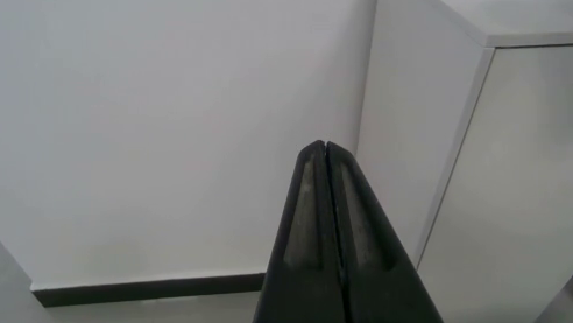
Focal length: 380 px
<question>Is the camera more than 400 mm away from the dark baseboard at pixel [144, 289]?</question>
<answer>Yes</answer>
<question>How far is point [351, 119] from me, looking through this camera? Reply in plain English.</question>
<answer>Close to 685 mm.</answer>
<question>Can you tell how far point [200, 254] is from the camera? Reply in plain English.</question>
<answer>877 mm from the camera.</answer>
